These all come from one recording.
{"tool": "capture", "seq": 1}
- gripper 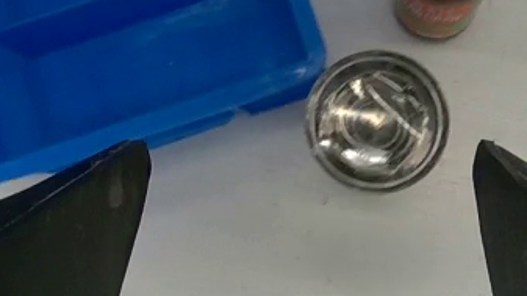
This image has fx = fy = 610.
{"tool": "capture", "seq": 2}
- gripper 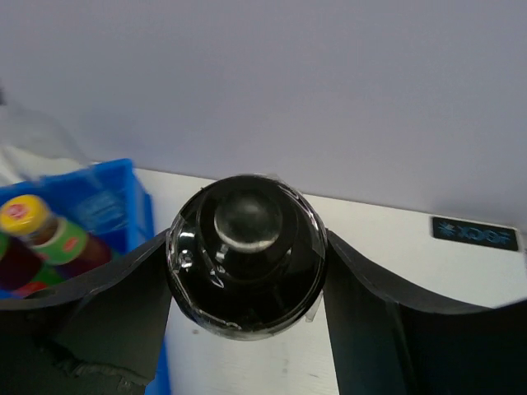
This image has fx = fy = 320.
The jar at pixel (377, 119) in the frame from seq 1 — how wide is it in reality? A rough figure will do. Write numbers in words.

Six centimetres.

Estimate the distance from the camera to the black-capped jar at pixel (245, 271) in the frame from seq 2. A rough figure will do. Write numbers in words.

Eleven centimetres.

